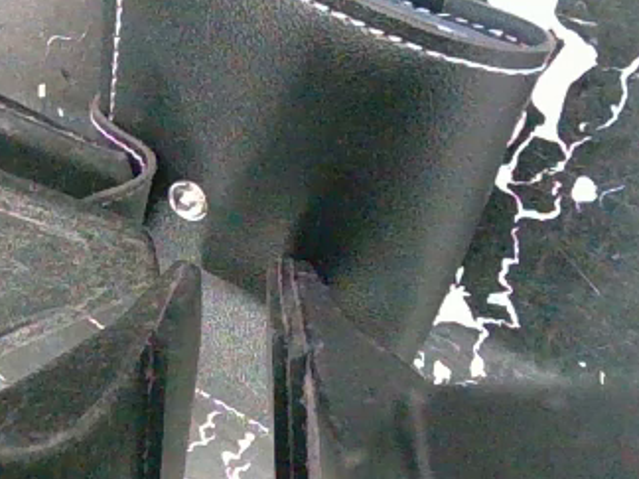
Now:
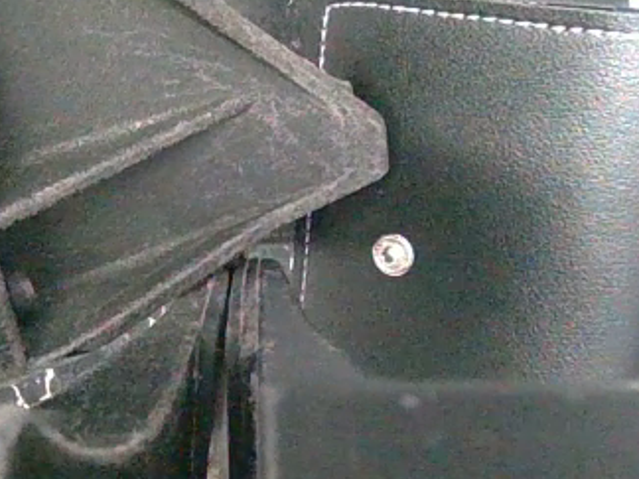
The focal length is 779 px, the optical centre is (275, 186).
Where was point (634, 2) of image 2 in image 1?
out of view
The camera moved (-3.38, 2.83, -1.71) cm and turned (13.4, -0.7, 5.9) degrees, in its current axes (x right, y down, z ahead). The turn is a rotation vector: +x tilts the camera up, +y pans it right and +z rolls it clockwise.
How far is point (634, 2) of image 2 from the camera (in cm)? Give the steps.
Match in image 1: out of view, so can't triangulate
Estimated depth ≈ 14.5 cm
